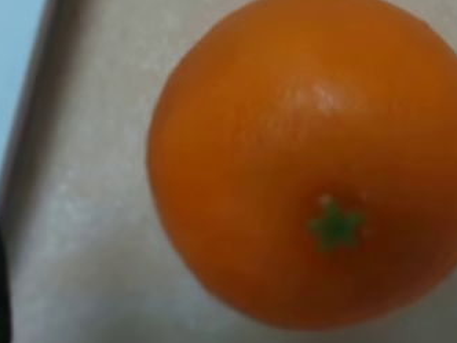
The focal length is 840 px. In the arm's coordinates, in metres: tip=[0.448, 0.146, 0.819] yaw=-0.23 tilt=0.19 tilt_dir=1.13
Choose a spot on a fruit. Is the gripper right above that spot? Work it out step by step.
Fruit: pixel (322, 149)
Spot straight below the gripper: (305, 195)
Offset right in the image ≈ 0.003 m
Offset up in the image ≈ 0.009 m
Image right, in the arm's axes = (cos(yaw), sin(yaw)) = (cos(-0.23), sin(-0.23)) = (0.974, -0.228)
Image up, in the arm's axes = (-sin(yaw), cos(yaw)) = (0.228, 0.974)
Move = offset right · image right + offset up · image up = 0.003 · (0.974, -0.228) + 0.009 · (0.228, 0.974) = (0.005, 0.008) m
New position = tip + move = (0.448, 0.146) + (0.005, 0.008) = (0.453, 0.154) m
Distance to move = √(0.005² + 0.008²) = 0.009 m
Lined up (within 0.02 m)? 0.009 < 0.02, so yes
